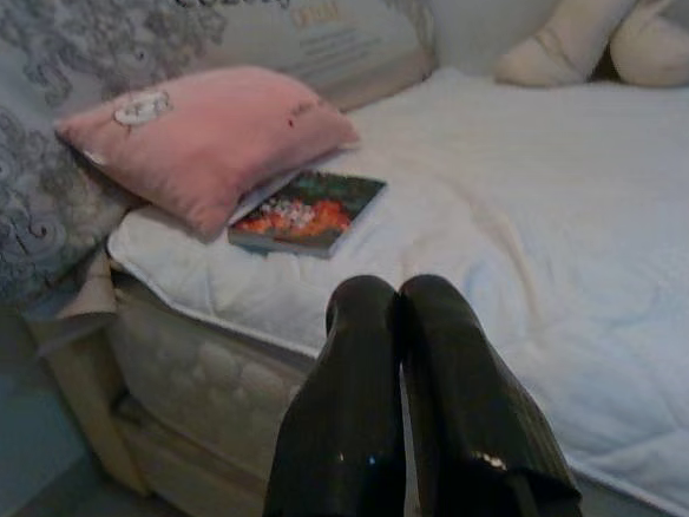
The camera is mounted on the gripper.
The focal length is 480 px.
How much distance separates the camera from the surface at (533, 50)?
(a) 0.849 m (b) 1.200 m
b
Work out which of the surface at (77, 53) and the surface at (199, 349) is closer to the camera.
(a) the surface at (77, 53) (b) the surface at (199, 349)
b
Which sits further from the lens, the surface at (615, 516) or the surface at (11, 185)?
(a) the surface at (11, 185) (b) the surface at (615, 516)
a
